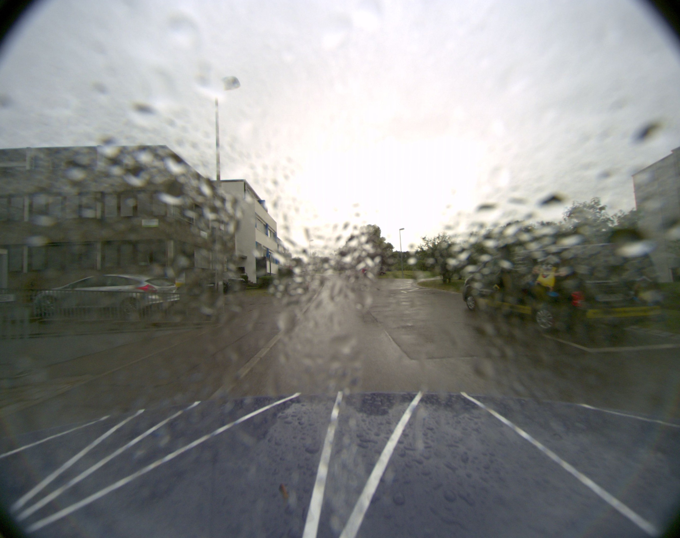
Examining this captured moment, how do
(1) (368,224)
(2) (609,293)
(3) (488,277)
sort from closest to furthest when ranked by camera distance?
(2) (609,293) < (3) (488,277) < (1) (368,224)

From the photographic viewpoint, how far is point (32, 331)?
7.02 meters

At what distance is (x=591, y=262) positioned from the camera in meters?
4.44

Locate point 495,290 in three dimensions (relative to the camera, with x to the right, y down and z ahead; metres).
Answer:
(4.29, 0.51, 6.65)

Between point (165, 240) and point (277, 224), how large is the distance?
2163 centimetres

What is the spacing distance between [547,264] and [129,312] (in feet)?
40.1

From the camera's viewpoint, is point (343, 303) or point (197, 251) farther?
point (197, 251)

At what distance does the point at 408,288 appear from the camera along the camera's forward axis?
1757cm

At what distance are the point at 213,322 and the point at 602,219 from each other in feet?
40.3

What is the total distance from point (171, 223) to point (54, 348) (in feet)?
34.6

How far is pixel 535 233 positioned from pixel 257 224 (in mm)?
24083

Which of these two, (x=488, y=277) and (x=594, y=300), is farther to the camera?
(x=488, y=277)

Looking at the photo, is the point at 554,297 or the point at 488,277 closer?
the point at 554,297

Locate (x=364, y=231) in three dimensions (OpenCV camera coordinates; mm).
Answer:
(4225, -7364, 44196)

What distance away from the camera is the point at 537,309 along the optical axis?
5501 millimetres

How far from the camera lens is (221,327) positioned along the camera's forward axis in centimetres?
729

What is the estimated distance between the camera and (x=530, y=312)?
5.52 m

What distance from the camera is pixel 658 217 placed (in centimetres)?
1740

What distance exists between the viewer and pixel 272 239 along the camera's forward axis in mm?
32998

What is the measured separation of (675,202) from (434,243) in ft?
51.8

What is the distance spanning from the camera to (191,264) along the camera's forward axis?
1765cm

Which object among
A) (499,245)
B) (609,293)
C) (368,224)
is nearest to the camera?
(609,293)

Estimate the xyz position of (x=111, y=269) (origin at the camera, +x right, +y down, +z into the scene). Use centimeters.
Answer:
(-1462, -11, 1521)
